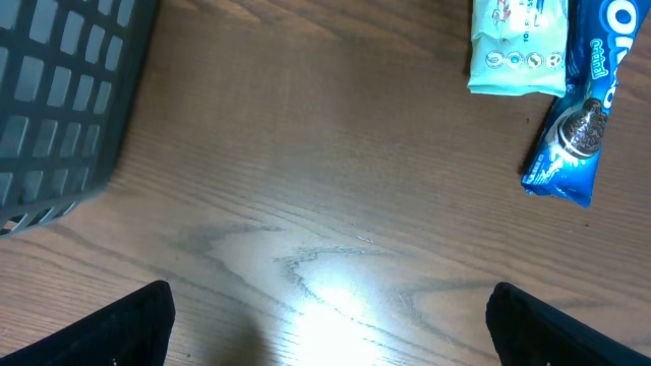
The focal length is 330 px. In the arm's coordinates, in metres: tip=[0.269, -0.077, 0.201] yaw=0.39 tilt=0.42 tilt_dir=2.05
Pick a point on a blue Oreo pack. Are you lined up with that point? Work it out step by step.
Blue Oreo pack: pixel (606, 20)
Going straight down, the gripper lands at: (334, 211)
Gap right in the image: about 0.202 m
Gap up in the image: about 0.152 m
Image right, in the arm's axes = (cos(yaw), sin(yaw)) = (cos(0.39), sin(0.39)) = (0.925, 0.380)
Image up, in the arm's axes = (-sin(yaw), cos(yaw)) = (-0.380, 0.925)
Move = gap right * image right + gap up * image up = 0.202 * (0.925, 0.380) + 0.152 * (-0.380, 0.925) = (0.129, 0.217) m
Goal = tip + move = (0.269, -0.077) + (0.129, 0.217) = (0.398, 0.140) m
Distance to move = sqrt(0.129^2 + 0.217^2) = 0.252 m
Lined up (within 0.02 m)? 0.252 >= 0.02, so no
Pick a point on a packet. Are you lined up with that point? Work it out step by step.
Packet: pixel (519, 39)
Going straight down, the gripper lands at: (334, 211)
Gap right in the image: about 0.144 m
Gap up in the image: about 0.143 m
Image right, in the arm's axes = (cos(yaw), sin(yaw)) = (cos(0.39), sin(0.39)) = (0.925, 0.380)
Image up, in the arm's axes = (-sin(yaw), cos(yaw)) = (-0.380, 0.925)
Move = gap right * image right + gap up * image up = 0.144 * (0.925, 0.380) + 0.143 * (-0.380, 0.925) = (0.079, 0.187) m
Goal = tip + move = (0.269, -0.077) + (0.079, 0.187) = (0.348, 0.110) m
Distance to move = sqrt(0.079^2 + 0.187^2) = 0.203 m
Lined up (within 0.02 m)? 0.203 >= 0.02, so no
